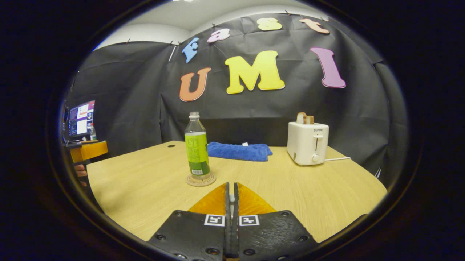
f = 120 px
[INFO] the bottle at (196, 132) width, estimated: 5.6 cm
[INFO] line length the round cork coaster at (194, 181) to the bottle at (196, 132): 15.8 cm
